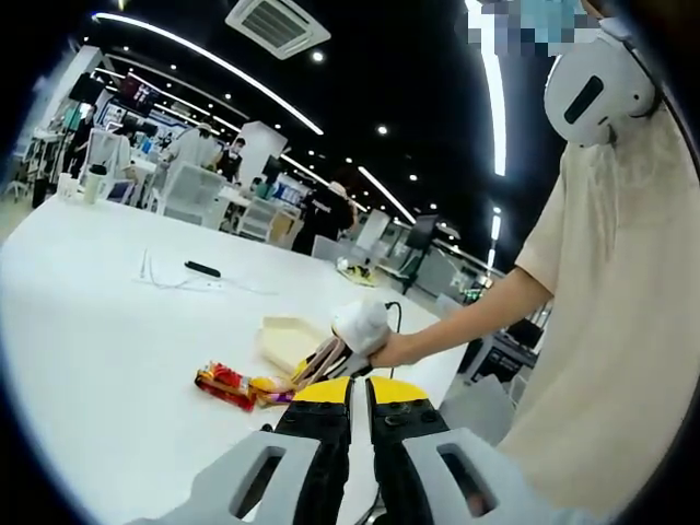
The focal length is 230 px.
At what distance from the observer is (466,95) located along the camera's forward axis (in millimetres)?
1855

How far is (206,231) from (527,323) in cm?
399.4

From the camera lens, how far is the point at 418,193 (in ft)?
16.802

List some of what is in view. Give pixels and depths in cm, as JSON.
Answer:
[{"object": "container", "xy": [287, 333], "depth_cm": 53.1}, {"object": "snacks", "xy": [224, 381], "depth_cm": 25.5}]

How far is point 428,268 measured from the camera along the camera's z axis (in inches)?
213.82

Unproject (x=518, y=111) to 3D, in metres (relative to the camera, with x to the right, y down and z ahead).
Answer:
(1.688, -1.619, 1.518)

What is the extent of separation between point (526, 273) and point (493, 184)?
3.852 metres

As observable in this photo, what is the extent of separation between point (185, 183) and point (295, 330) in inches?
60.52

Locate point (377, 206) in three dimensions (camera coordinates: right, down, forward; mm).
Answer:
(542, -1486, 5438)

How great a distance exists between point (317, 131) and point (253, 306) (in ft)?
14.218

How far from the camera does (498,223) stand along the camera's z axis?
12.297ft

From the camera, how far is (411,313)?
145.6 centimetres

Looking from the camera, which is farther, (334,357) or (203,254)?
(203,254)

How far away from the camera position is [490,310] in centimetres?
32.7

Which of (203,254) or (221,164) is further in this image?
(221,164)

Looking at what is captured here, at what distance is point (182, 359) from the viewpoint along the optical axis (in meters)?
0.272

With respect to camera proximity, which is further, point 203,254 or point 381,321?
point 203,254

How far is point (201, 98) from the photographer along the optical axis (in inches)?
146.60
